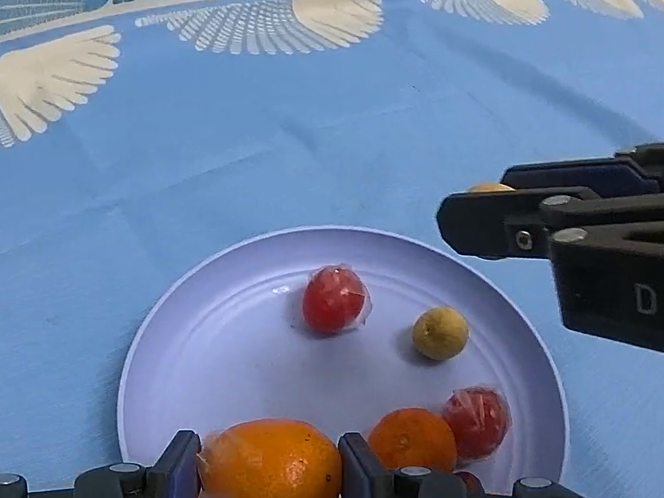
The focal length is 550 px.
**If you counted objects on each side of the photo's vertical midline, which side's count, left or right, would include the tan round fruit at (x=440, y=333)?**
right

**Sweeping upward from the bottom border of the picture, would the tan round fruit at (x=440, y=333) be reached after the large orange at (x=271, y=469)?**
yes

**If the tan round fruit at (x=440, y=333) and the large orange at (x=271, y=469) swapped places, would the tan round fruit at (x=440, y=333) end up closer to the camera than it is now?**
yes

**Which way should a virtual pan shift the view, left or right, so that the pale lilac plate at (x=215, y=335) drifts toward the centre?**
left

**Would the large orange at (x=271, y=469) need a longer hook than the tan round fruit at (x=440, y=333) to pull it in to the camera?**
no

